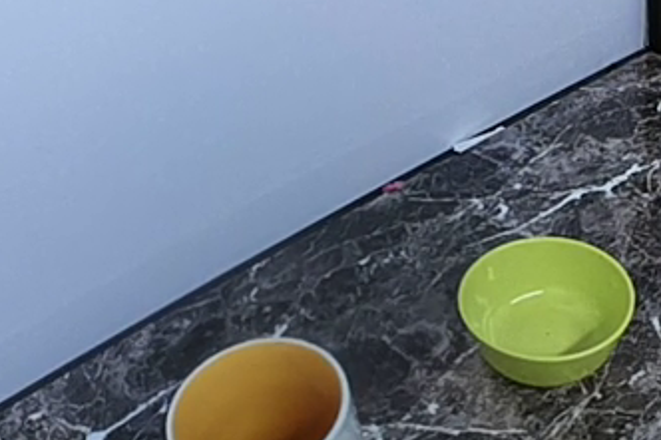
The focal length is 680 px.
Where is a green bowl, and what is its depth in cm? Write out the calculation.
Location: (544, 301)
Opposite edges: (460, 311), (634, 311)
Apparent size = 634 - 460 = 174 px
True size ≈ 11.1 cm
Depth = focal length * true size / apparent size = 680 * 11.1 / 174 = 43.4 cm
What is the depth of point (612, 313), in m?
0.415
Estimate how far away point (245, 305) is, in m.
0.550
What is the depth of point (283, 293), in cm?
55.1
